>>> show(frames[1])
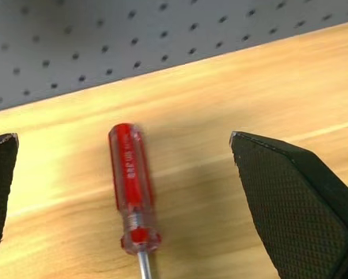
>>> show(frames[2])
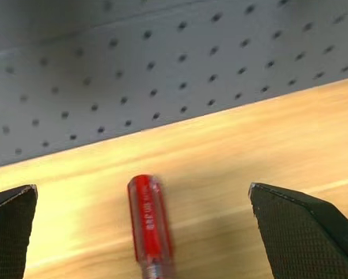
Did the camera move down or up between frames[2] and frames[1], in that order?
down
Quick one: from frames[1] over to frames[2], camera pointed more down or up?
up
